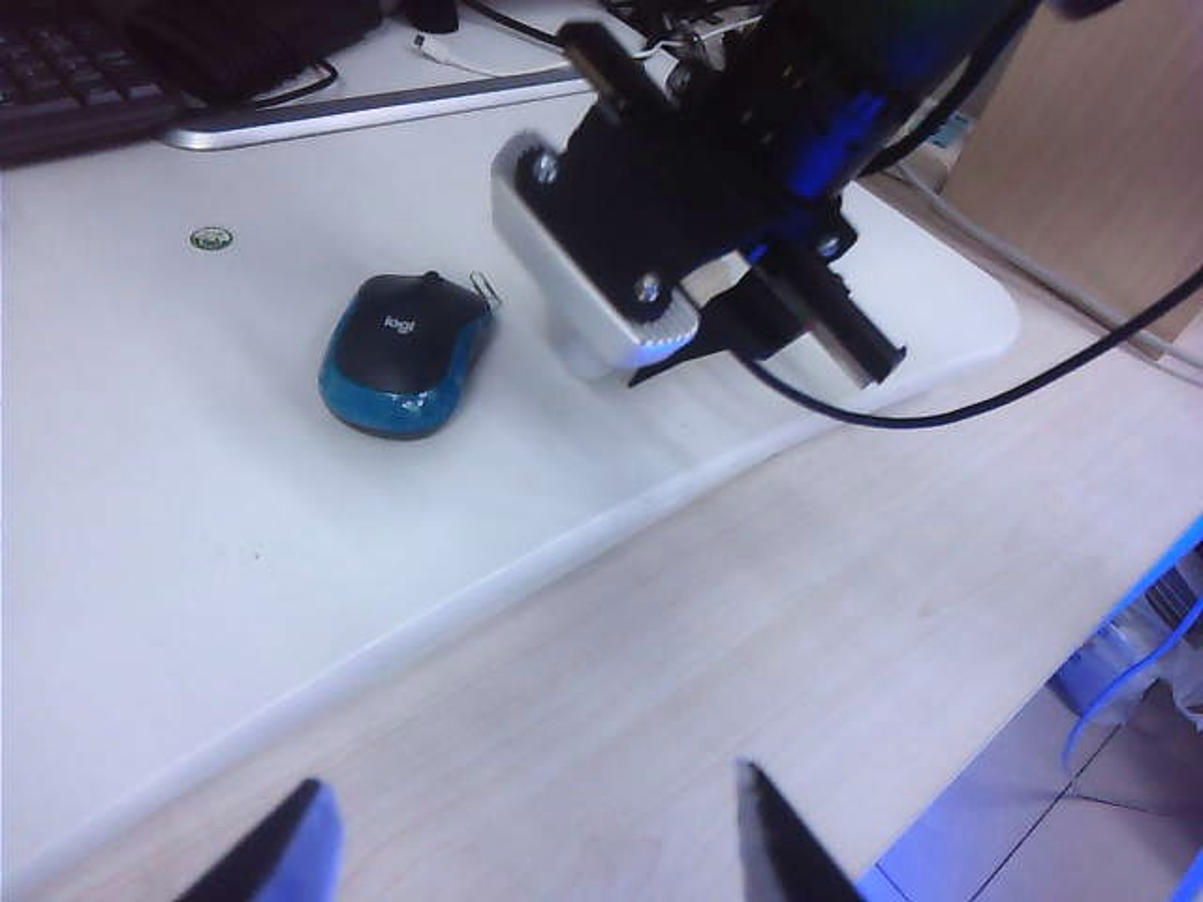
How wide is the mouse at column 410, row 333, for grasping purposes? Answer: 56 millimeters
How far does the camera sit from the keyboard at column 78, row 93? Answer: 414 millimeters
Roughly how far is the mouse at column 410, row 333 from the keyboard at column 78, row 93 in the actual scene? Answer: 235 millimeters
